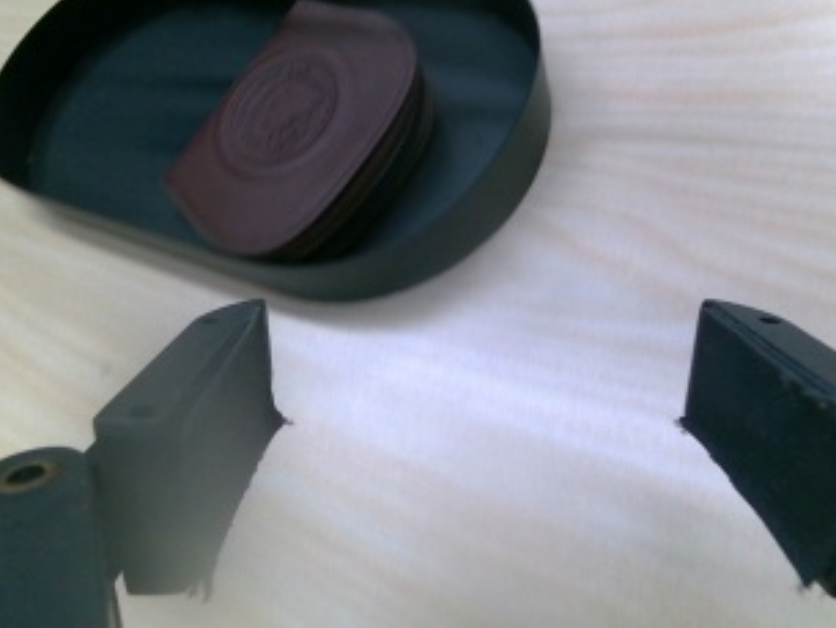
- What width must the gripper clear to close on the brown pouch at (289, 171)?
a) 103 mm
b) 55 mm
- a
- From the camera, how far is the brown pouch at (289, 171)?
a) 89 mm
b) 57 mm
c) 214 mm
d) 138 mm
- c
